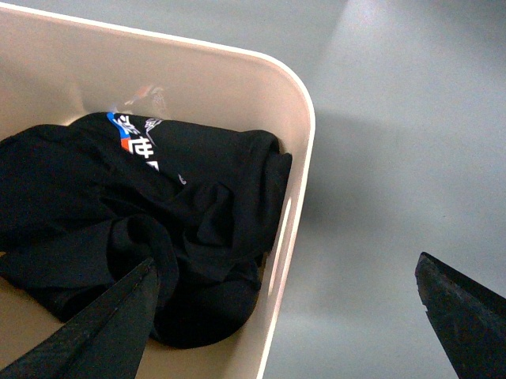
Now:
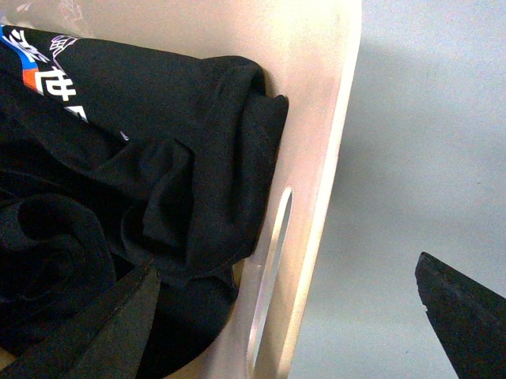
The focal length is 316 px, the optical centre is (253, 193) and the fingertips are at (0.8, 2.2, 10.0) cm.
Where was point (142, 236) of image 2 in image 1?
[199, 242]
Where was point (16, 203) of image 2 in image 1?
[123, 219]
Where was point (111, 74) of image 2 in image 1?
[182, 141]
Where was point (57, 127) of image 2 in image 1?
[141, 174]
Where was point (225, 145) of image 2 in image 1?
[255, 184]
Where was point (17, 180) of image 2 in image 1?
[122, 205]
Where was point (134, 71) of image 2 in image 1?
[196, 139]
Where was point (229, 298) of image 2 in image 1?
[255, 289]
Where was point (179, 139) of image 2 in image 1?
[222, 182]
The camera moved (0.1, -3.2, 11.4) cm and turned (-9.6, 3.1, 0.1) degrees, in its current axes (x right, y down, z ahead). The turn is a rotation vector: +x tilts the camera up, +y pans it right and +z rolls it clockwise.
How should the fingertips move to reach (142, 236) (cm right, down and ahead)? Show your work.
In image 1: (199, 242)
Lens distortion: small
With the camera's turn undone = (199, 242) rotated by (9.6, -3.1, -0.1) degrees = (182, 189)
Parallax in y = 189 - 236 = -47 px
Pixels from centre = 189 - 193 = -4 px
Depth = (focal length * move down - pixels from centre * move ahead) / parallax = (316 * (-3.2) - (-4) * 11.4) / (-47) = (-1011.2 - (-45.6)) / (-47) = -965.6 / (-47) = 20.5 cm
Right of the camera = (x - centre x) * depth / focal length = (142 - 253) * 20.5 / 316 = -7.2 cm
Down from the camera = (y - centre y) * depth / focal length = (236 - 193) * 20.5 / 316 = 2.8 cm
From the fingertips = (right, down, depth) - fingertips = (-7.2, 2.8, 20.5) - (0.8, 2.2, 10.0) = (-8.0, 0.6, 10.5) cm
Between the fingers? no
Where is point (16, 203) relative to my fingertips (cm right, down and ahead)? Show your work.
In image 1: (123, 219)
Lens distortion: small
With the camera's turn undone = (123, 219) rotated by (9.6, -3.1, -0.1) degrees = (102, 166)
Parallax in x = 102 - 16 = 86 px
Pixels from centre = 102 - 253 = -151 px
Depth = (focal length * move right - pixels from centre * move ahead) / parallax = (316 * 0.1 - (-151) * 11.4) / 86 = (31.6 - (-1721.4)) / 86 = 1753 / 86 = 20.4 cm
Right of the camera ≈ -15.5 cm
Down from the camera ≈ 0.6 cm
From the fingertips = (right, down, depth) - fingertips = (-15.5, 0.6, 20.4) - (0.8, 2.2, 10.0) = (-16.3, -1.6, 10.4) cm
Between the fingers? no
